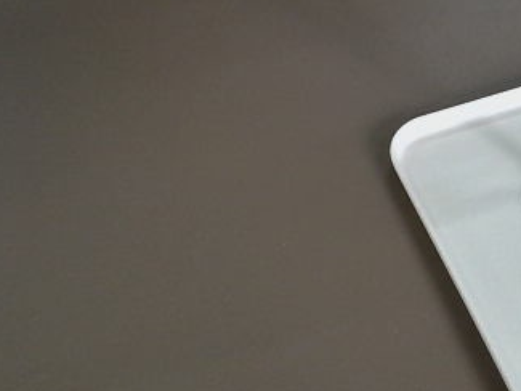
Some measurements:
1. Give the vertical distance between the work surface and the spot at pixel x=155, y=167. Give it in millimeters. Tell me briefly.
It's 0 mm up.
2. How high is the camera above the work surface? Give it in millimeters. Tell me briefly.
The camera is at 411 mm.
